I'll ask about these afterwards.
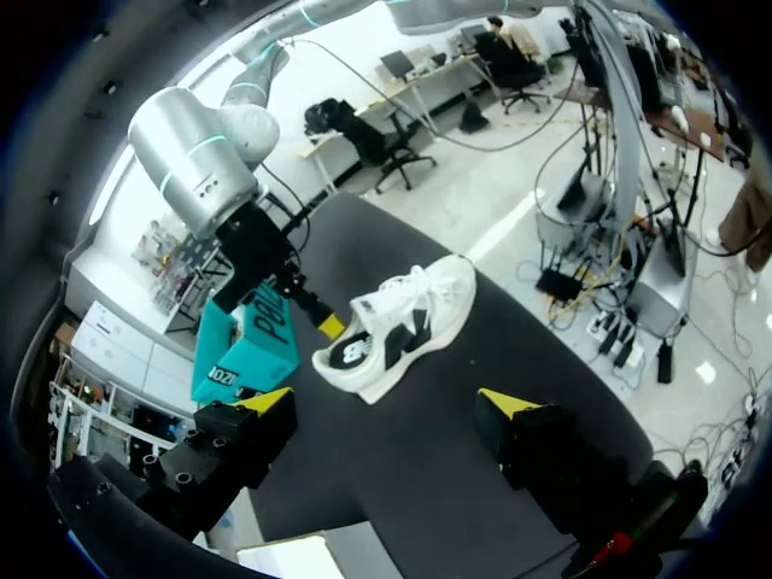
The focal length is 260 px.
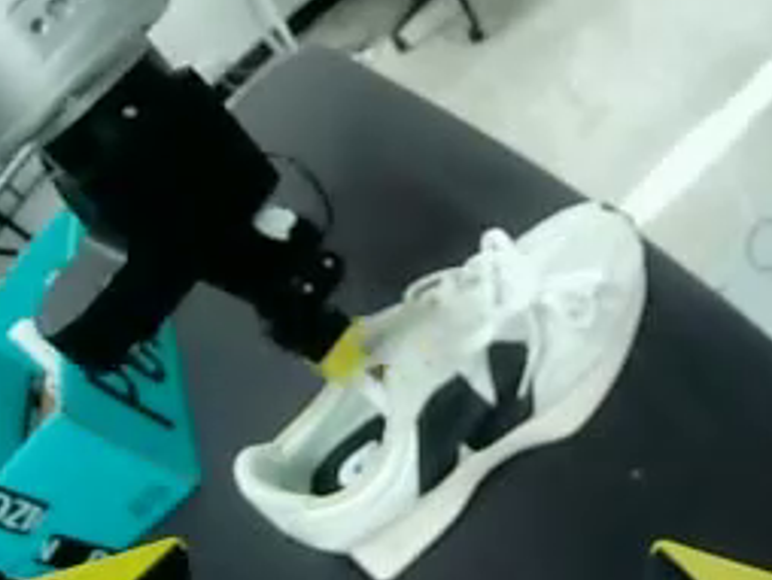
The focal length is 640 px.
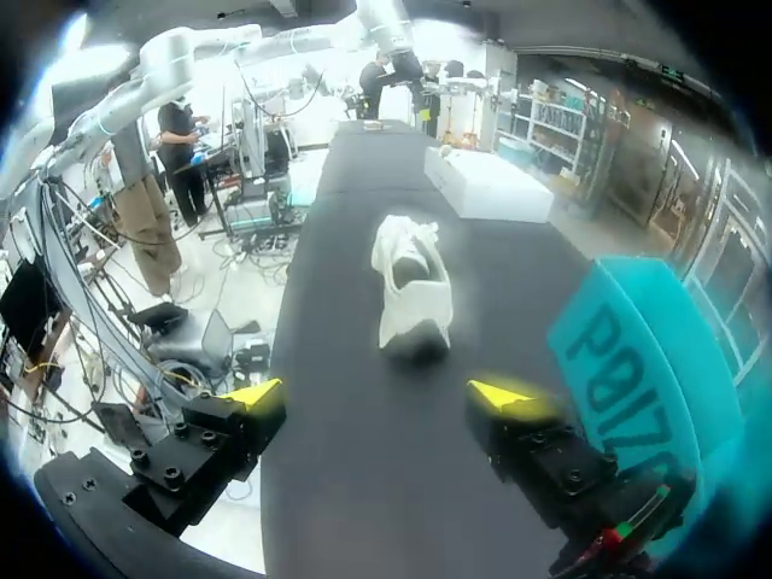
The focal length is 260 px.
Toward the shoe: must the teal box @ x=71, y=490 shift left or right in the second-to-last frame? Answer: Right
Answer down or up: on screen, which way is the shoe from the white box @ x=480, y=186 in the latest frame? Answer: Down
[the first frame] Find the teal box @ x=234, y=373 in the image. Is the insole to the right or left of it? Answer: Right
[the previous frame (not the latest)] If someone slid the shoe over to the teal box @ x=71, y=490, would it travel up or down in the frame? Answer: Down
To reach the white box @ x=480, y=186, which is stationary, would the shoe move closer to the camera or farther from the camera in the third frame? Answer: Farther
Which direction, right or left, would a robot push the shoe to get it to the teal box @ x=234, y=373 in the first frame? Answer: Left
